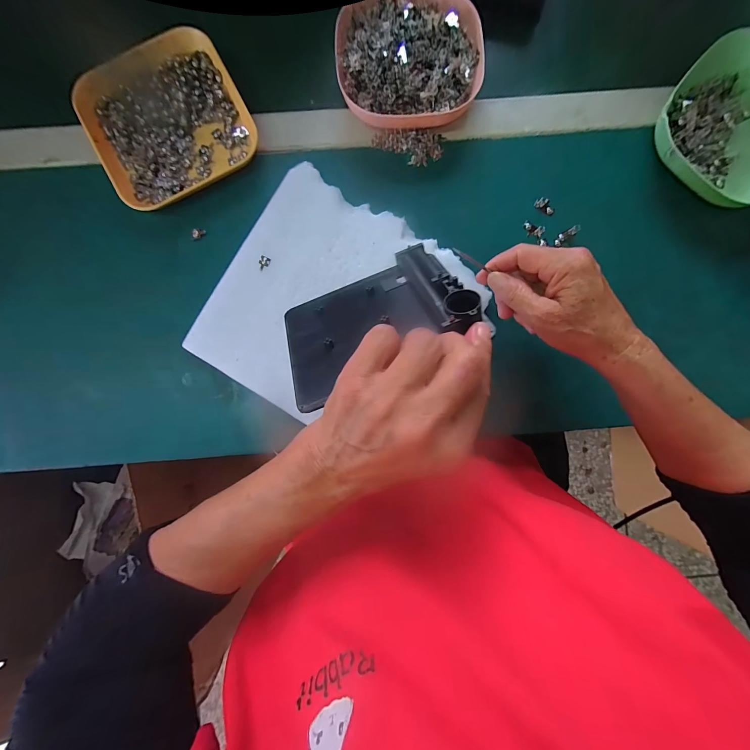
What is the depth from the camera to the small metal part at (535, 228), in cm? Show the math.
Opposite edges: (522, 226), (544, 234)
True size across the view ≈ 2.3 cm
Size in pixels = √((544 - 522)² + (234 - 226)²) = 23 px
Focal length ≈ 320 px
Distance from the camera = focal length × true size / size in pixels = 320 × 2.3 / 23 = 32.0 cm
